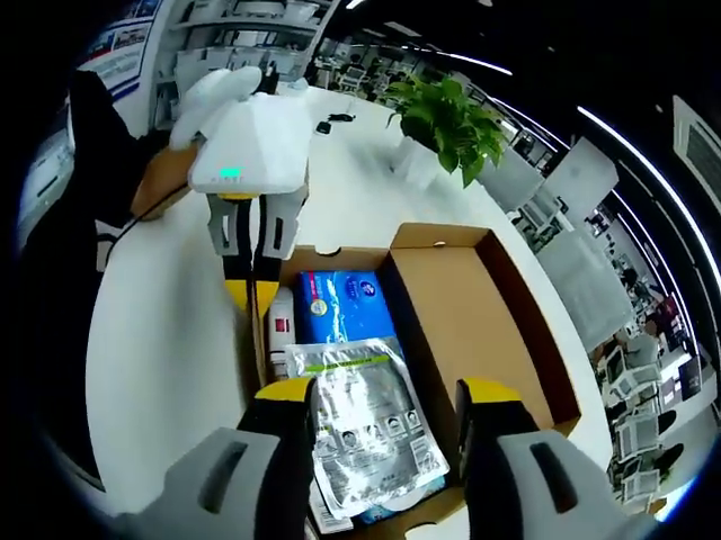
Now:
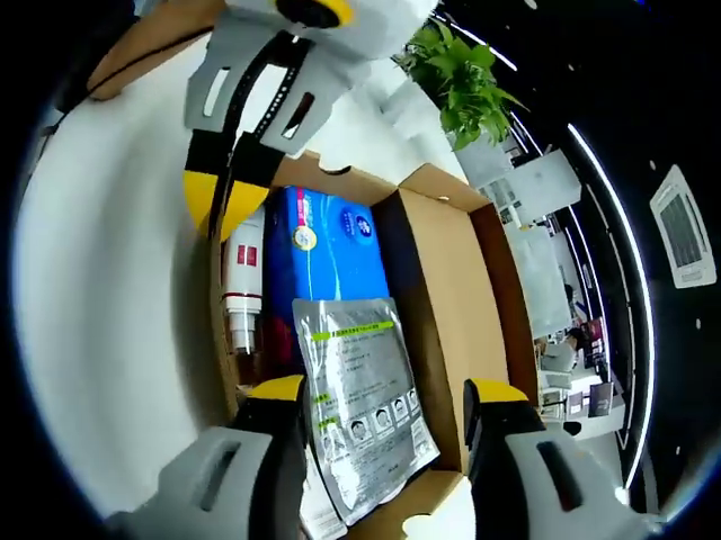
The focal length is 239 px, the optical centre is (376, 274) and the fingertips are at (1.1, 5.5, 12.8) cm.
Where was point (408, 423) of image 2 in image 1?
[406, 440]
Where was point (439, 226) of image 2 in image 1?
[437, 269]
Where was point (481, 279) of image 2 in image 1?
[493, 304]
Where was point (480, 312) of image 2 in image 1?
[492, 334]
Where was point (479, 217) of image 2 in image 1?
[483, 247]
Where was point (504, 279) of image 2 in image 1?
[518, 296]
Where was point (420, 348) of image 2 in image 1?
[422, 376]
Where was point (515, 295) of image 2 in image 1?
[532, 309]
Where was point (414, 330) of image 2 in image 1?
[419, 363]
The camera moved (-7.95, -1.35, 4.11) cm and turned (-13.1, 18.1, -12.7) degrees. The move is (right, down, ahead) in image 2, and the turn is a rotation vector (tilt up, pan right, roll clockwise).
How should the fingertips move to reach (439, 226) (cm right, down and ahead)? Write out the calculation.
Match in image 1: (437, 269)
Lens distortion: small
Corrected for the turn = (437, 269) rotated by (13.1, -18.1, 12.7) degrees = (367, 219)
Shift in x = 367 - 439 = -72 px
Pixels from centre = 367 - 376 = -9 px
Depth = (focal length × move right - pixels from centre × move ahead) / shift = (239 × (-7.95) - (-9) × 4.11) / (-72) = (-1900.05 - (-36.99)) / (-72) = -1863.06 / (-72) = 25.9 cm
Right of the camera ≈ 7.1 cm
Down from the camera ≈ -5.4 cm
Offset = (right, down, depth) - fingertips = (7.1, -5.4, 25.9) - (1.1, 5.5, 12.8) = (6.0, -10.9, 13.1) cm
Between the fingers? no
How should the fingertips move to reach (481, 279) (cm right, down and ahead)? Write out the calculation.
Match in image 1: (493, 304)
Lens distortion: small
Corrected for the turn = (493, 304) rotated by (13.1, -18.1, 12.7) degrees = (407, 264)
Shift in x = 407 - 481 = -74 px
Pixels from centre = 407 - 376 = 31 px
Depth = (focal length × move right - pixels from centre × move ahead) / shift = (239 × (-7.95) - 31 × 4.11) / (-74) = (-1900.05 - 127.41) / (-74) = -2027.46 / (-74) = 27.4 cm
Right of the camera ≈ 12.9 cm
Down from the camera ≈ 0.6 cm
Offset = (right, down, depth) - fingertips = (12.9, 0.6, 27.4) - (1.1, 5.5, 12.8) = (11.8, -4.9, 14.6) cm
Between the fingers? no
